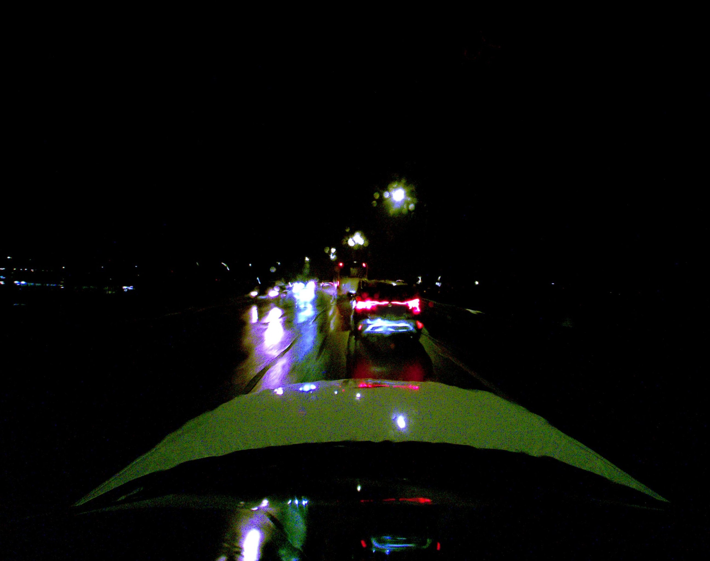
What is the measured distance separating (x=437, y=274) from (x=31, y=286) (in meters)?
24.1

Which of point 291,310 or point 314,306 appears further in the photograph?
point 314,306

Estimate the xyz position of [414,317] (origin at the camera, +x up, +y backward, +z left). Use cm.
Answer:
(-84, -590, -121)

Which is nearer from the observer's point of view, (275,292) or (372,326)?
(372,326)

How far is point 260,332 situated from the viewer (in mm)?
7921

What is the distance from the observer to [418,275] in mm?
5921

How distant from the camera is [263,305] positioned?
18126 millimetres

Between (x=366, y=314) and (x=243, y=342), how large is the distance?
3.19 m

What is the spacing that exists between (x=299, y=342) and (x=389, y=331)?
236 centimetres

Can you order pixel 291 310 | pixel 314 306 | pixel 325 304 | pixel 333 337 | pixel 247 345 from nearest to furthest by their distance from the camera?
pixel 247 345, pixel 333 337, pixel 291 310, pixel 314 306, pixel 325 304

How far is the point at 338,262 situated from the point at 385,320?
51.3 feet

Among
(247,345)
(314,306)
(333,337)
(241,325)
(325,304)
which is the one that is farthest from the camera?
(325,304)

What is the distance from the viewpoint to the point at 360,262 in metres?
21.1

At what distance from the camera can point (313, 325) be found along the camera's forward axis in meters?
8.97

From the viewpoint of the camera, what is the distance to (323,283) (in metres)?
54.8

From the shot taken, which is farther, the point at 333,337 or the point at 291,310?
the point at 291,310

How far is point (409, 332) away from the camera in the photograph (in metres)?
5.86

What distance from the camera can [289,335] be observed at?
744 centimetres

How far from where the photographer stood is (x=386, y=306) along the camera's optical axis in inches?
232

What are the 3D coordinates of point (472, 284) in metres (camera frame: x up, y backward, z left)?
(-0.46, -21.13, -8.93)

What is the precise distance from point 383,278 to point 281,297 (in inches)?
562

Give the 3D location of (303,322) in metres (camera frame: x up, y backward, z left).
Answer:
(-1.59, -9.84, 2.10)

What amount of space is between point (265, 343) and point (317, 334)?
1451 millimetres
